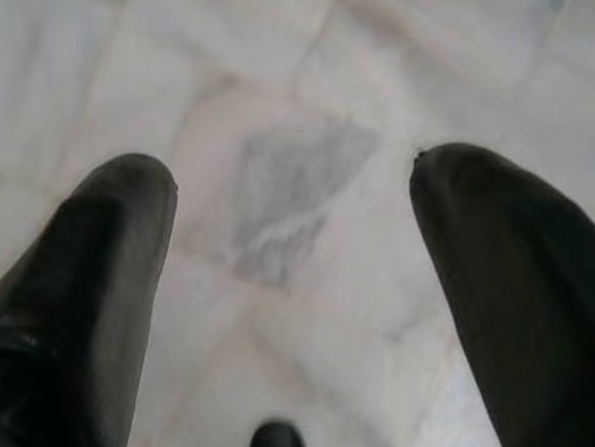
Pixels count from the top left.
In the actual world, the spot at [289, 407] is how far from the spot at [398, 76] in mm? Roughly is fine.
That's roughly 455 mm.
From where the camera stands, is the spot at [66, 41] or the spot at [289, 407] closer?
Closer: the spot at [289, 407]
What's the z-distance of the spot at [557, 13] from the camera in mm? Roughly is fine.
The depth is 793 mm.
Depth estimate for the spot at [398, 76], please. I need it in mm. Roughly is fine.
Its depth is about 740 mm.
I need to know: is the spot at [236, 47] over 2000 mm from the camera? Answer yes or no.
no
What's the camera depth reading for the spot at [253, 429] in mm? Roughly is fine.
Its depth is about 635 mm.
